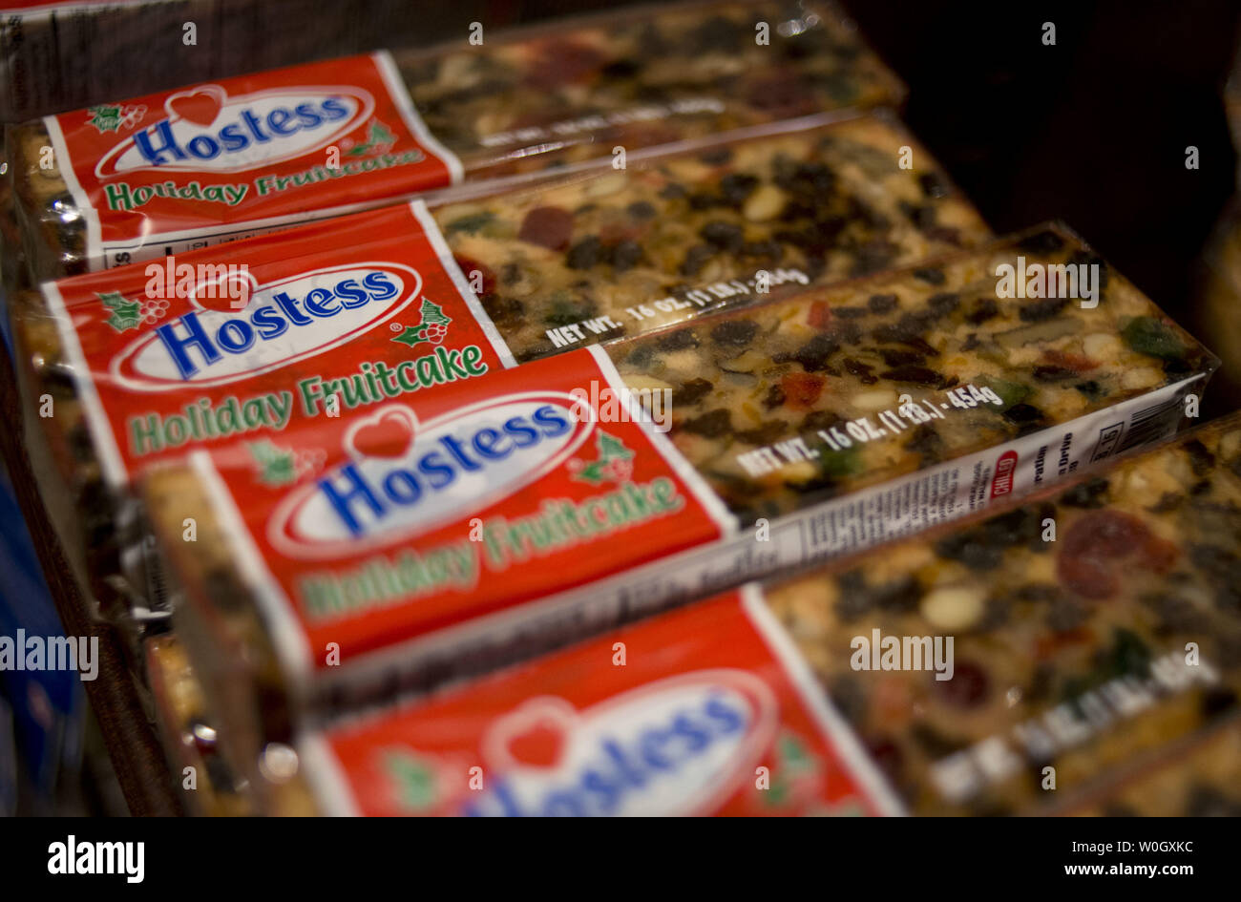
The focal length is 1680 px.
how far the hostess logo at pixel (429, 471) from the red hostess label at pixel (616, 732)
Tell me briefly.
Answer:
I'd say 54 mm.
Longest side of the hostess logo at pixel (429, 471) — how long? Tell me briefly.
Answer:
Roughly 56 mm.
